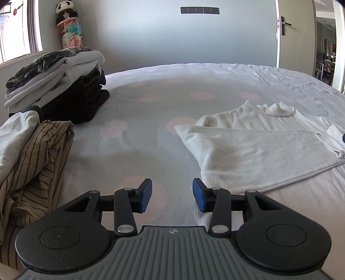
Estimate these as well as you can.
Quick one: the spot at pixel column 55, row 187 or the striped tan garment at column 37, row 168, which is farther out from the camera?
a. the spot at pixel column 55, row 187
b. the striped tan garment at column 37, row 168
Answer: a. the spot at pixel column 55, row 187
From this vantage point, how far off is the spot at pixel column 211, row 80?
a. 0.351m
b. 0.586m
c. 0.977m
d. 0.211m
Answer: b. 0.586m
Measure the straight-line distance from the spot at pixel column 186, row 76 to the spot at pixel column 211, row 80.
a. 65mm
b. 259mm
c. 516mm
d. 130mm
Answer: d. 130mm
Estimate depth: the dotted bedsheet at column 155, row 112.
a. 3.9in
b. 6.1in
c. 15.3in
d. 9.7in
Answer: c. 15.3in
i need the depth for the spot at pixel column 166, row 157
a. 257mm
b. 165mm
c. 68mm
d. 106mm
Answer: a. 257mm
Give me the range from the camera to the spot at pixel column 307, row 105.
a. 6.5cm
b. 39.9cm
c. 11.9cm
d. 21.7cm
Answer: b. 39.9cm
